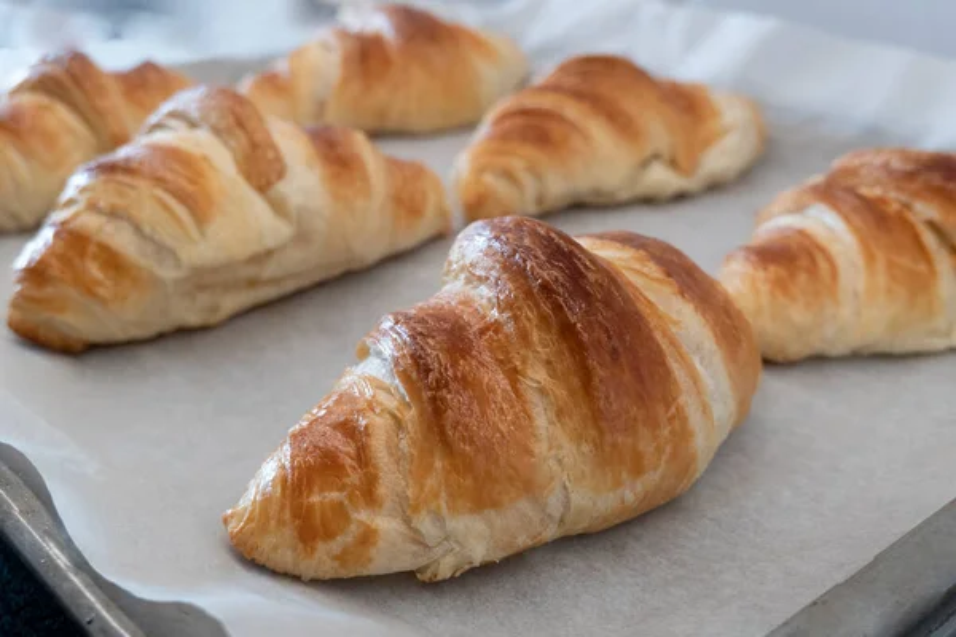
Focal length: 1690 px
what is distance of the golden brown croissant at [510, 408] to the camera
Measure in m. Just the number.

0.335

How much jaw opening does the golden brown croissant at [510, 408] require (m)? Just the number.

0.059

